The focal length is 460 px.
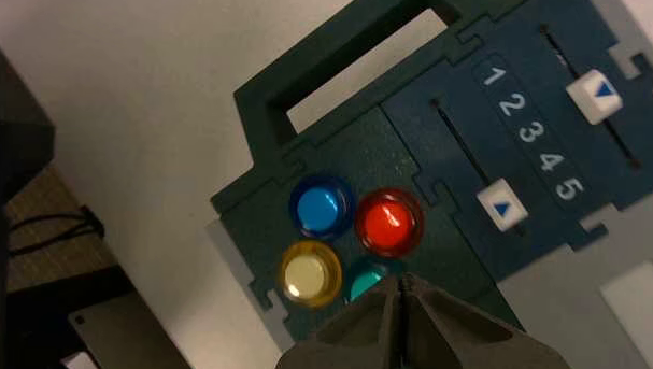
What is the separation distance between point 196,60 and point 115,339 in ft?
1.067

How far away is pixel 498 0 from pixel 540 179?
8.0 cm

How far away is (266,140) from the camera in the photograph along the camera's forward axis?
0.752 feet

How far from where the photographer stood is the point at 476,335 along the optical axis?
87mm

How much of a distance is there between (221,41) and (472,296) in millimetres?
245

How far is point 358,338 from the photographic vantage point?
0.293 ft

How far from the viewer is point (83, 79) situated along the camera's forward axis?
1.209 feet

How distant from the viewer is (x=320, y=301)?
22.1cm

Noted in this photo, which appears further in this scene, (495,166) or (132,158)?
(132,158)

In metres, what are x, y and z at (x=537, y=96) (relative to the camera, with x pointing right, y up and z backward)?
(0.091, 0.038, -0.192)

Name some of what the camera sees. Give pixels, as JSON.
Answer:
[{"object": "teal button", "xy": [367, 279]}]

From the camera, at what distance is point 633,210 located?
0.182m

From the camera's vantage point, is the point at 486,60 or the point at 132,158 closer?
the point at 486,60

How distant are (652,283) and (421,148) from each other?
0.116 meters

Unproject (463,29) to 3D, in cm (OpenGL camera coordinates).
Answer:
(6.1, 6.9, -20.2)

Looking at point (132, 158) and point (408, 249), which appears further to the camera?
point (132, 158)

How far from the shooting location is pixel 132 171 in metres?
0.357

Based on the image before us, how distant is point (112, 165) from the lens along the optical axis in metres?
0.362
